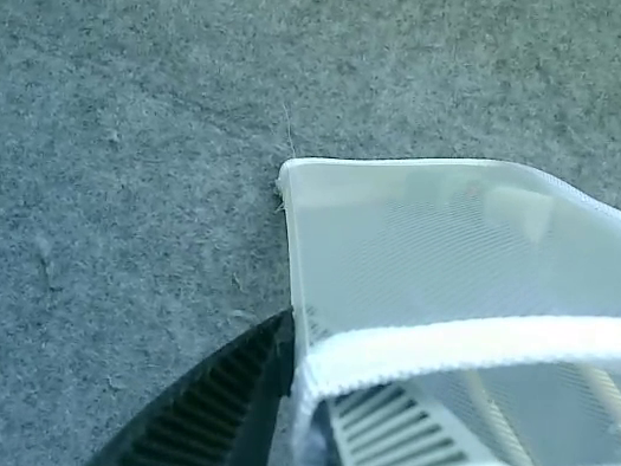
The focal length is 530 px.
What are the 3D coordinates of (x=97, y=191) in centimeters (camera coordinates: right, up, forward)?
(-11.4, 2.2, 28.8)

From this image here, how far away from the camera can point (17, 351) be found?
0.28 m

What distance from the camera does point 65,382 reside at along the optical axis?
279 mm

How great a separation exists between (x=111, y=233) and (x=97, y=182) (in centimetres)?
2.8

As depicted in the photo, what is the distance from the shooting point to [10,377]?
278mm

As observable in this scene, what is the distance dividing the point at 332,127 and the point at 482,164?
8.4 cm

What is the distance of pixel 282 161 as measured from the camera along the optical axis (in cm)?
29.2

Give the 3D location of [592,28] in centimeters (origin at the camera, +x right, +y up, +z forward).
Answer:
(15.7, 11.4, 30.1)

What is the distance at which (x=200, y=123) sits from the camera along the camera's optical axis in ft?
0.96

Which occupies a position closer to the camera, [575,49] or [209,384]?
[209,384]

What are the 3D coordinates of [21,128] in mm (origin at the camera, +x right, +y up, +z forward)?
(-154, 56, 289)

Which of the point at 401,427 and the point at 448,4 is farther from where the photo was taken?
the point at 448,4

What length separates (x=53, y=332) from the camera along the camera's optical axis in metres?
0.28

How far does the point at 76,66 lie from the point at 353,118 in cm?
15.2

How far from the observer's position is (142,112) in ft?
0.96

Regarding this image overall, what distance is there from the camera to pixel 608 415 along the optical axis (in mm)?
271

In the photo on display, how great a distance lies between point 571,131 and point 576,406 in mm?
147

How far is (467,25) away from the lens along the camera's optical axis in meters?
0.30

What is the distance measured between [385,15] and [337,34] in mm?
28

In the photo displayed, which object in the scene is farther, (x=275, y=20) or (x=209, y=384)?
(x=275, y=20)

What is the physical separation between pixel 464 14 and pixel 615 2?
0.09m
